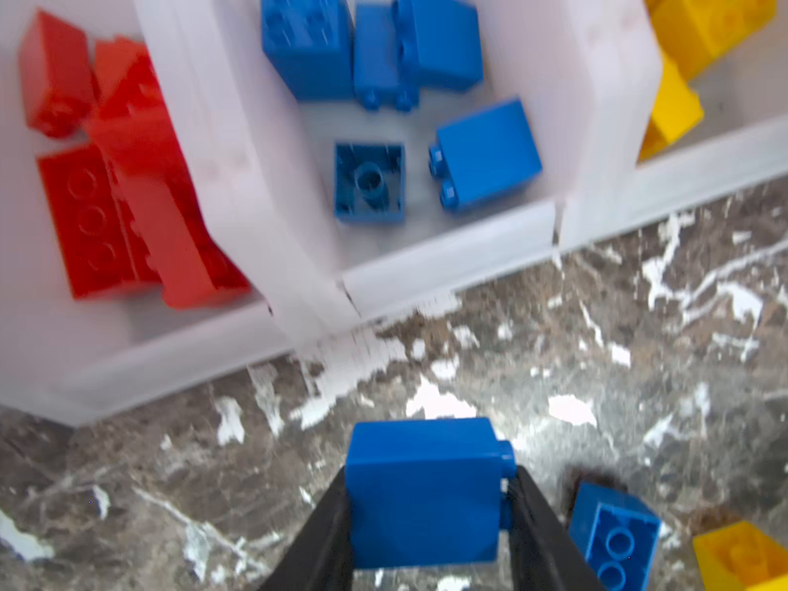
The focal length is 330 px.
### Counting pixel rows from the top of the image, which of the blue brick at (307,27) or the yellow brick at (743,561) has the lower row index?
The blue brick

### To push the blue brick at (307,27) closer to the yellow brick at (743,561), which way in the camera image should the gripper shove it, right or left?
Right

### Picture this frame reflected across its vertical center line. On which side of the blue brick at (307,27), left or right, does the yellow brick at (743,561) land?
Left

